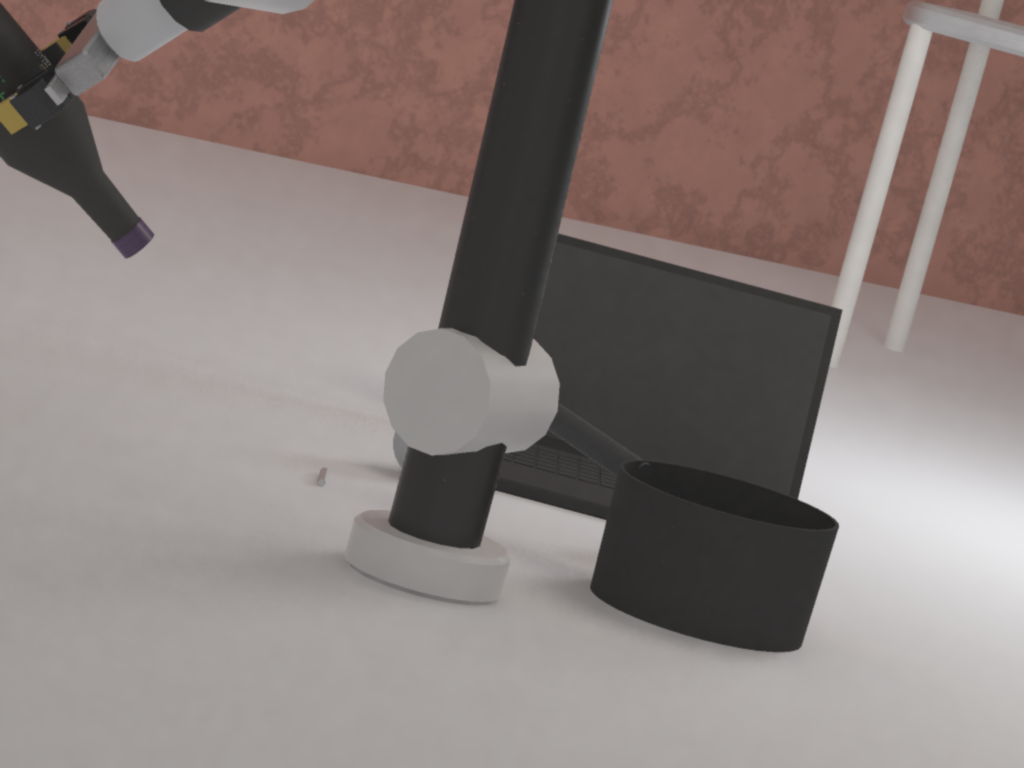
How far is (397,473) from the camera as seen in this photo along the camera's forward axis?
2871mm

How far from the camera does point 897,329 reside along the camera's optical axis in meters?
4.69

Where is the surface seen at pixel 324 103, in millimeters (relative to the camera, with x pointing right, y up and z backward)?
(-271, 405, -5052)

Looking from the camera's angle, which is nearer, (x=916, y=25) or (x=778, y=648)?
(x=778, y=648)

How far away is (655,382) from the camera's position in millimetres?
3145

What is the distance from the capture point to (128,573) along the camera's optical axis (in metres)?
2.28

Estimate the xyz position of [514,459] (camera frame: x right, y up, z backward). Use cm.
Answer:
(0.2, -6.5, -301.1)

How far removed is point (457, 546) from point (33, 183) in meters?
1.70

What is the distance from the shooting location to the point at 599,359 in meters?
3.15

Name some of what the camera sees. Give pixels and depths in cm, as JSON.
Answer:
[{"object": "bottle", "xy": [63, 147], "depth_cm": 266.6}]

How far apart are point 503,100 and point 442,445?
0.24m

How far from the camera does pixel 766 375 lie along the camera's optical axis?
3156mm

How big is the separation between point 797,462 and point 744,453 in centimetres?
4.8

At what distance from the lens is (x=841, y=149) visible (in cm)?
543.7

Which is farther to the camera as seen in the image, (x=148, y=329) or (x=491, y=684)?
(x=148, y=329)

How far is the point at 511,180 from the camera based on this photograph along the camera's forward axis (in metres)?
2.42

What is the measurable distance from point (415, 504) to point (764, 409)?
0.75m
